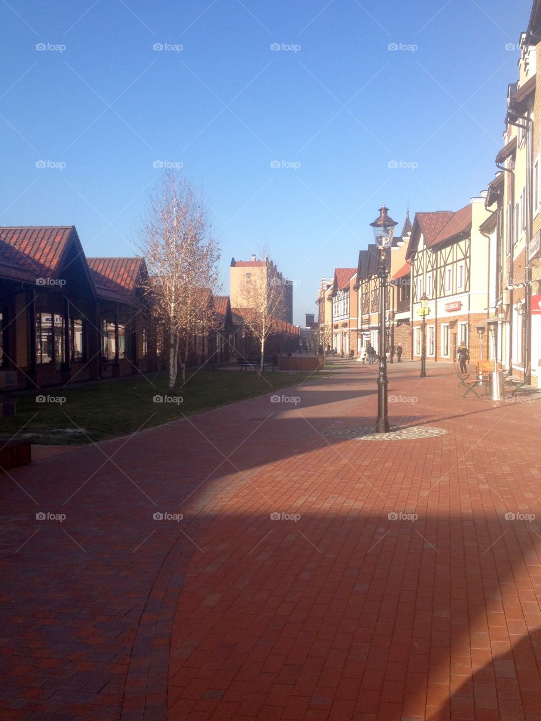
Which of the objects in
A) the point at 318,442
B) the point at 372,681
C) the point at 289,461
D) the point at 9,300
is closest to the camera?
the point at 372,681

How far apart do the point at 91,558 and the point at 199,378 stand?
25.9 m

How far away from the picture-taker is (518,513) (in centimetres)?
663

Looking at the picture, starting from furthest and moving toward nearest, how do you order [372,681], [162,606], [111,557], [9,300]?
[9,300] > [111,557] > [162,606] > [372,681]

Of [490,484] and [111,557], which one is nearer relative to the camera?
[111,557]

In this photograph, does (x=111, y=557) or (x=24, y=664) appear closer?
(x=24, y=664)

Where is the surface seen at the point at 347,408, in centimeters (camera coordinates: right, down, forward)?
(194, 121, 1708)

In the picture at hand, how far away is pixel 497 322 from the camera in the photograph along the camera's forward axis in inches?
931

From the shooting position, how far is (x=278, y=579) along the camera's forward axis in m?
5.07

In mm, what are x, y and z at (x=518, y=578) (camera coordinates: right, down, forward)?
(1810, 1585, 4937)

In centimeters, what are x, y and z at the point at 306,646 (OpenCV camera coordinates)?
(21, 168, 399)

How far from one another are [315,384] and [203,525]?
20118 mm

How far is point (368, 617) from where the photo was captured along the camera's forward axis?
437cm

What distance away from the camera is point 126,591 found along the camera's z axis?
16.3ft

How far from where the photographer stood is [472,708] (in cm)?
330

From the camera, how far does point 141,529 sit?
21.2 ft

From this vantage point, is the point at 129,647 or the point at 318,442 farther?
the point at 318,442

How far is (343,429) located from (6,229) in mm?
16766

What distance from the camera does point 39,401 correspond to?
18839 millimetres

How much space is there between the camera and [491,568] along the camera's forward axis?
516cm

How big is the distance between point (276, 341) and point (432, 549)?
48.5 metres

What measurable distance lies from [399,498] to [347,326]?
71906 mm

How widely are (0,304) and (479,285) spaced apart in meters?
26.1
